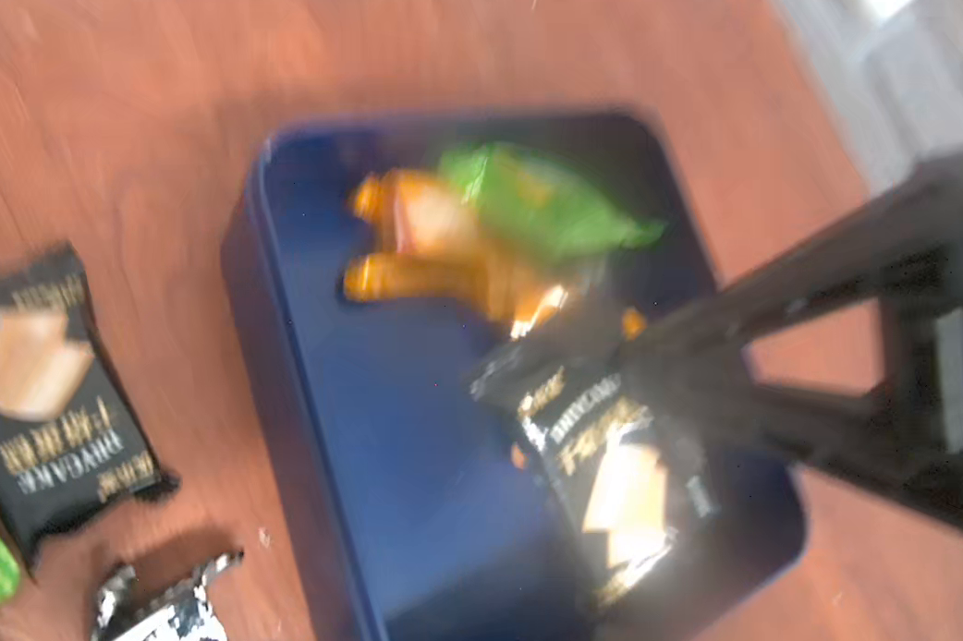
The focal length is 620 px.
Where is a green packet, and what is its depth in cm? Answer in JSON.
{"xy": [534, 203], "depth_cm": 25.9}
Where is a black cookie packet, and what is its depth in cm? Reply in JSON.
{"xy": [11, 353], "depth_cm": 18.7}
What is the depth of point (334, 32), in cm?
29.2
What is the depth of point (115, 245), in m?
0.222
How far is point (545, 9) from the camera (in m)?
0.364
